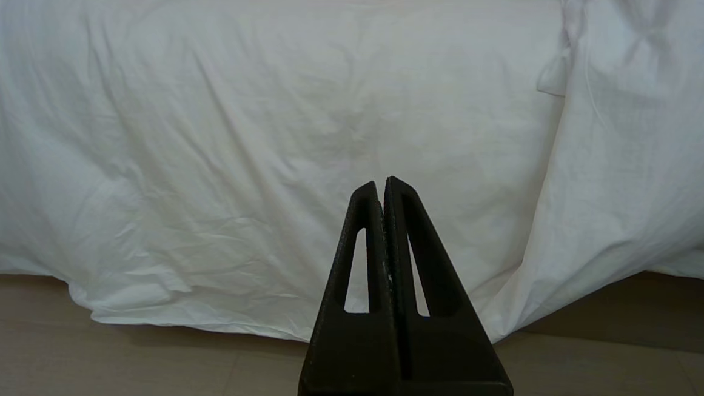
<question>Depth order question: does pixel <213, 321> come after pixel <424, 136> going away from the camera? Answer yes or no.</question>
<answer>Yes</answer>
<question>Depth estimate for pixel <70, 370>, please. (Unit: centimetres)</question>
<answer>72.6 cm</answer>
<question>What's the distance from my viewpoint to pixel <375, 8> in centimetres?</question>
<answer>51.2 cm</answer>
<question>How far into the scene is pixel <88, 112>, counting from the camera in centimetres?</question>
<answer>51.1 cm</answer>
<question>how far away is pixel <213, 321> from pixel <88, 112>
(Unit: centimetres)</question>
<answer>33.8 cm</answer>
